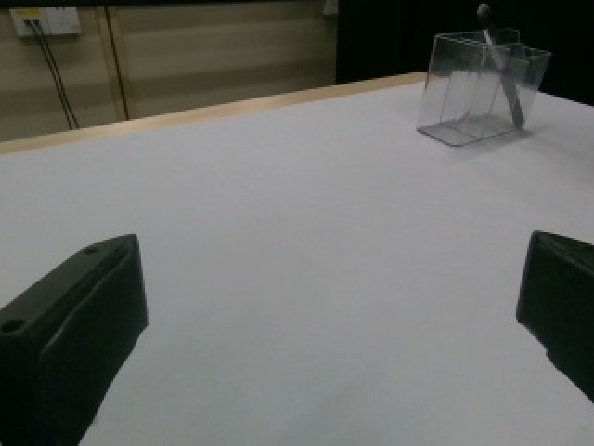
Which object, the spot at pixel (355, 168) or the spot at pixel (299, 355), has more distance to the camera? the spot at pixel (355, 168)
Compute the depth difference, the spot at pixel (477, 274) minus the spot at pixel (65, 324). 19.9 centimeters
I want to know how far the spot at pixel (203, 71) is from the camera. 158.2 centimeters
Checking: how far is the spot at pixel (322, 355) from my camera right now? 20.5 centimeters
